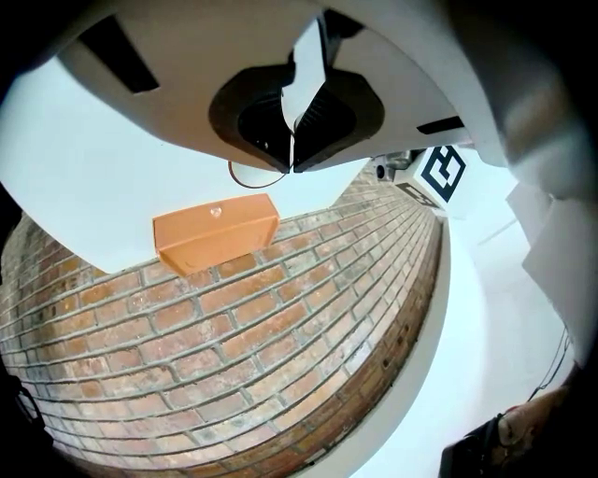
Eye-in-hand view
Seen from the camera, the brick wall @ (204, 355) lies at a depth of 225 mm.
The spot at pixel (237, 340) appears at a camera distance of 268 mm.
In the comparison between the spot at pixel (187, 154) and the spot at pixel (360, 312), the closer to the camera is the spot at pixel (187, 154).
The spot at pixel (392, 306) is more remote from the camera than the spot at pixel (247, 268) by 113 mm.
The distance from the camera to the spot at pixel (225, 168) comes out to 210 mm.
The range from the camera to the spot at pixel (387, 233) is 702 mm.
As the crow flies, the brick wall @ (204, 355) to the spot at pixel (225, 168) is 381 mm.
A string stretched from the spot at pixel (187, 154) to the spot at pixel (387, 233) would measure 872 mm.
